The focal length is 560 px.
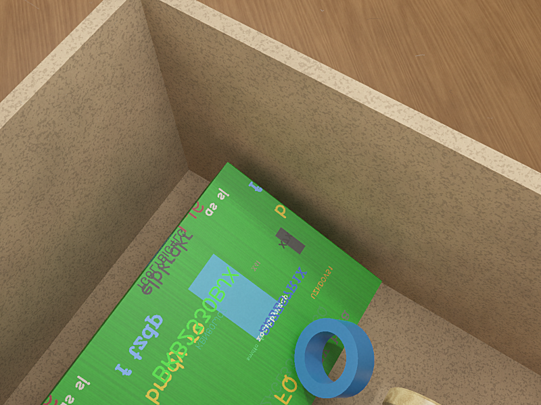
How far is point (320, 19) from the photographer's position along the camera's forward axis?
23.16 inches

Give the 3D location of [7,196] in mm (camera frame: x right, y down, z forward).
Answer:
(-144, -4, 306)

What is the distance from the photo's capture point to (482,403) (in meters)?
0.427

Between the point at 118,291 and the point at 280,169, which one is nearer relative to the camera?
the point at 280,169

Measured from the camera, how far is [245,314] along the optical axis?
14.61 inches

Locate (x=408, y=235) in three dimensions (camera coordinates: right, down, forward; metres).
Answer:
(0.092, 0.022, 0.370)

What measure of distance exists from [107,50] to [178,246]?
13.0 cm

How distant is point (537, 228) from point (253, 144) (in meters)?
0.190

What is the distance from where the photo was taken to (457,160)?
0.902 ft

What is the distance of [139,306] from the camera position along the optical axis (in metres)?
0.351

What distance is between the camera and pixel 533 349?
404 millimetres

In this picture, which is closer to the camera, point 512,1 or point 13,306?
point 13,306

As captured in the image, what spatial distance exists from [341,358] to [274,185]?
14.7 cm

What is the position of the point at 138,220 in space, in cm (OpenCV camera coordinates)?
(-11.1, 1.5, 47.1)

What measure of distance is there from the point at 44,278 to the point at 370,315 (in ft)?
0.823

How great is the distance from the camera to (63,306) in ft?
1.414

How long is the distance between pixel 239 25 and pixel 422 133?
0.114 metres

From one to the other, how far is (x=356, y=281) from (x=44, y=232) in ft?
0.699

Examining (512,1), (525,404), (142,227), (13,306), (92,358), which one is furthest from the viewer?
(512,1)

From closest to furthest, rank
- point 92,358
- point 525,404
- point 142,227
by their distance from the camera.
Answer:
point 92,358
point 525,404
point 142,227

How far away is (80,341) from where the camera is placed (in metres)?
0.447

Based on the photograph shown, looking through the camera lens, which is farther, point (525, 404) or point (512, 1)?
point (512, 1)

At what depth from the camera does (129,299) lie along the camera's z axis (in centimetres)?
35.0
